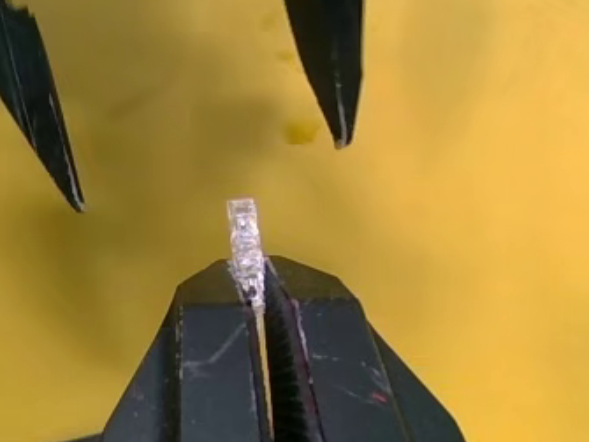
Is the spot at pixel (x=387, y=390) at less than 4 cm from the camera? -> No.
Estimate the camera's range to the spot at pixel (x=217, y=405). -> 6.5 cm.
The spot at pixel (x=254, y=321) or the spot at pixel (x=324, y=53): which one is farther away from the camera? -> The spot at pixel (x=324, y=53).
